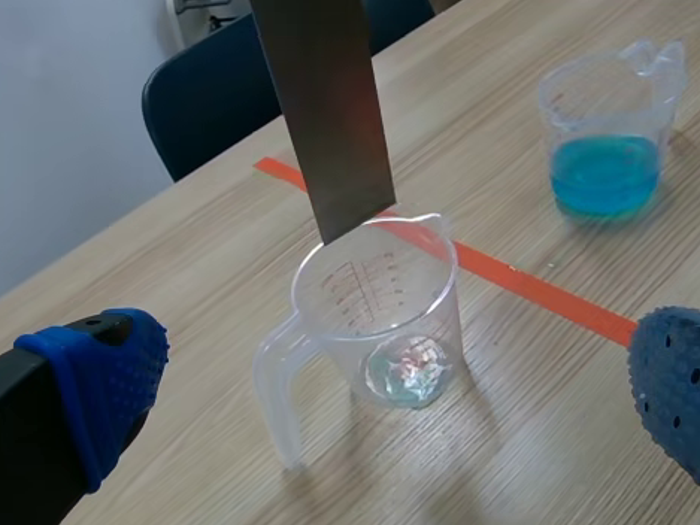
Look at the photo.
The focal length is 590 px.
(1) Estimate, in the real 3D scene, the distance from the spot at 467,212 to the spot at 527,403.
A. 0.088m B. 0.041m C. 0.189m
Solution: C.
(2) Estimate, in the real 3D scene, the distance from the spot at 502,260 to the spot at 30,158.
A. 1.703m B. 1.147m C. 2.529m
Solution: A.
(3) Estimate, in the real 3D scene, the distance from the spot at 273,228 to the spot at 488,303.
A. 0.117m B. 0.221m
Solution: B.
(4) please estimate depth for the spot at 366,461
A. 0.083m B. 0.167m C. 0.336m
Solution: C.
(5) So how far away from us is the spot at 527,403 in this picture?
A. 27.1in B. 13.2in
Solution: B.
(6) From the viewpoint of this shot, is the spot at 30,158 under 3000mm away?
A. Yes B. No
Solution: A.
